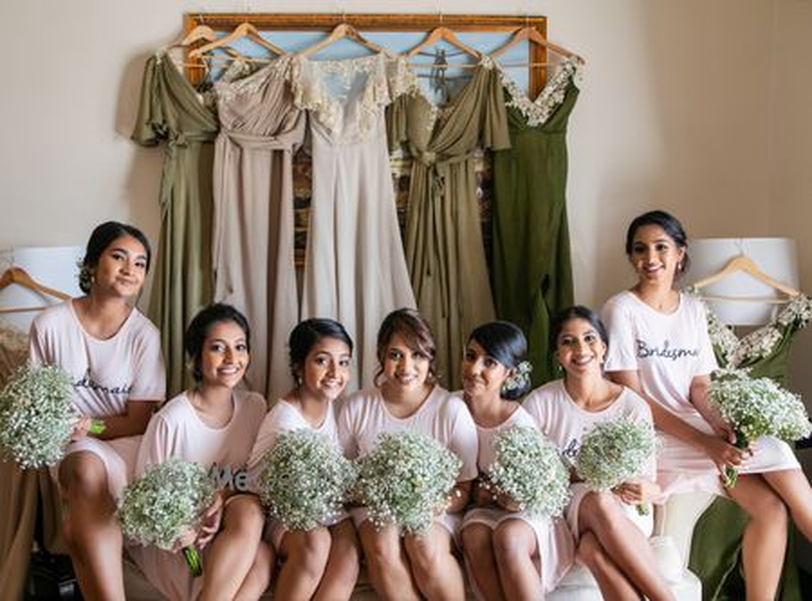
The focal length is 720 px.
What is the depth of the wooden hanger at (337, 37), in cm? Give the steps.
Edges: (297, 52), (381, 49)
Actual span ≈ 35.7 cm
Span in the image = √((381 - 297)² + (52 - 49)²) = 84 px
Depth = focal length × actual span / span in the image = 720 × 35.7 / 84 = 306.0 cm
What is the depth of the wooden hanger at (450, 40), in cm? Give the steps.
Edges: (405, 52), (482, 55)
Actual span ≈ 32.7 cm
Span in the image = √((482 - 405)² + (55 - 52)²) = 77 px
Depth = focal length × actual span / span in the image = 720 × 32.7 / 77 = 305.8 cm
